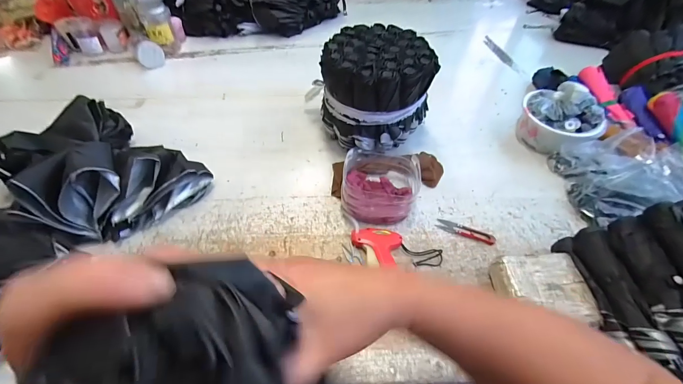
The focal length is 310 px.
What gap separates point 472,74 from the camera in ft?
3.509

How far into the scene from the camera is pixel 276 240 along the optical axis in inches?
24.57

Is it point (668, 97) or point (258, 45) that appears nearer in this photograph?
point (668, 97)

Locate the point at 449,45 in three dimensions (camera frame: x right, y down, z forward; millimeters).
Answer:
(414, -558, 1171)

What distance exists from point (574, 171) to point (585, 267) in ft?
0.919

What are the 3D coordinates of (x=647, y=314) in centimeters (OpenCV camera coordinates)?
(44.2, 17.7, 44.2)

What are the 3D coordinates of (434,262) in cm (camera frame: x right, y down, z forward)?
(18.1, 13.8, 59.7)

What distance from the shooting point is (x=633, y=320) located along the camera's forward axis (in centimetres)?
45.7

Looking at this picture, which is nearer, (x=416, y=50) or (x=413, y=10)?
(x=416, y=50)

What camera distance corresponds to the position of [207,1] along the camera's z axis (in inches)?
47.22

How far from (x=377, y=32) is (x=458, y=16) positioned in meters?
0.963

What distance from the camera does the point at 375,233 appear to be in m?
0.611

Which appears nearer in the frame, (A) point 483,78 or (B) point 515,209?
(B) point 515,209

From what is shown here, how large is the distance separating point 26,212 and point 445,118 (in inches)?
39.17

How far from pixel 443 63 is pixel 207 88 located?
2.794ft

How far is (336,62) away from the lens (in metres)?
0.637

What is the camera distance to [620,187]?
685mm

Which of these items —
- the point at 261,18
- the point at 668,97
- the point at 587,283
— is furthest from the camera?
the point at 261,18

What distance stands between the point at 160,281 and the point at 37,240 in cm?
67.9

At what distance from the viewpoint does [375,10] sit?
1.522 m

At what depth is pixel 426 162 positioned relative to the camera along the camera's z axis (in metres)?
0.756

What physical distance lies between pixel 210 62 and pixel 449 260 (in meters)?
1.075

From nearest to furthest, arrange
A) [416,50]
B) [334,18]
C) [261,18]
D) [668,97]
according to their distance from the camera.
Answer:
1. [416,50]
2. [668,97]
3. [261,18]
4. [334,18]
